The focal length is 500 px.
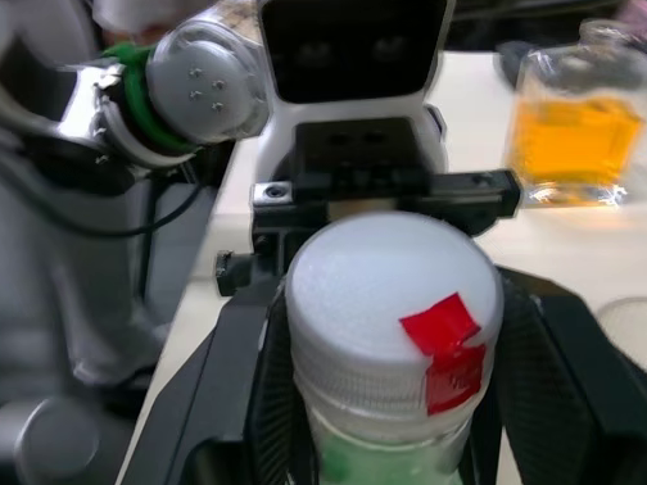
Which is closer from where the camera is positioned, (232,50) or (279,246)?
(279,246)

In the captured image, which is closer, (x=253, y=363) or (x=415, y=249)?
(x=253, y=363)

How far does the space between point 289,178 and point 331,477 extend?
0.079 metres

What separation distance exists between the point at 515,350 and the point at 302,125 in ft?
0.301

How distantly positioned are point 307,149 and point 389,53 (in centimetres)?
3.3

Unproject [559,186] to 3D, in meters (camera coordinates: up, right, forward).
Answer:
(0.046, 0.192, 0.405)

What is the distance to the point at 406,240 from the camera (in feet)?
0.297

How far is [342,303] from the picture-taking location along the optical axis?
0.079 m

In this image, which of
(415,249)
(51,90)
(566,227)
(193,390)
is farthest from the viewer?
(566,227)

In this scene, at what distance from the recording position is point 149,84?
0.857 feet

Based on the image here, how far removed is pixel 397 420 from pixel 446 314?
0.018 meters

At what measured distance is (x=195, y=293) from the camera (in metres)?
0.345

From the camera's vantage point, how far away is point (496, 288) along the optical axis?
8.0 centimetres

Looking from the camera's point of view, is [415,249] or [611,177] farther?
[611,177]

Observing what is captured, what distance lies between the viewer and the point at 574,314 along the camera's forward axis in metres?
0.070

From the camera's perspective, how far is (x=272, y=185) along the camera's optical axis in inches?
5.35

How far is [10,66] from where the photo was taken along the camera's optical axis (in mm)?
276

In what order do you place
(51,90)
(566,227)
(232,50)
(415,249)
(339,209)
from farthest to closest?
(566,227) → (51,90) → (232,50) → (339,209) → (415,249)

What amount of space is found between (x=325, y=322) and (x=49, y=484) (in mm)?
402

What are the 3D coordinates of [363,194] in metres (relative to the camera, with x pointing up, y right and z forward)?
(0.012, 0.011, 0.131)

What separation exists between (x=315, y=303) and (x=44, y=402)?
40.0 centimetres

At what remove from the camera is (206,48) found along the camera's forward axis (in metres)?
0.236

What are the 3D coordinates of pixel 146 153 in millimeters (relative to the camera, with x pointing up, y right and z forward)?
(51, -101, 294)
